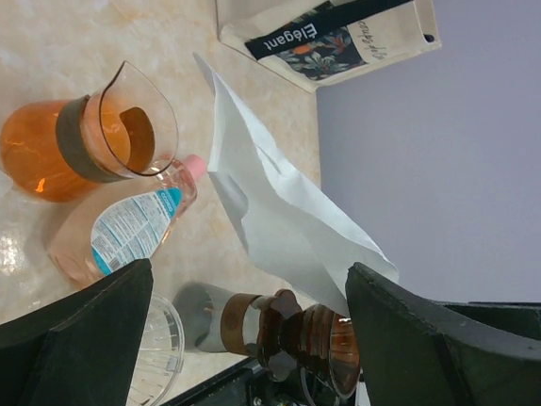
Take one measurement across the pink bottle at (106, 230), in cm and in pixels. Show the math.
True span ≈ 16.4 cm
Endpoints: (51, 256), (196, 190)
Span in pixels = √((196 − 51)² + (256 − 190)²) = 159 px
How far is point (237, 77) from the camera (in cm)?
59.5
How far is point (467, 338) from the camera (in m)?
0.07
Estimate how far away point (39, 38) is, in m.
0.33
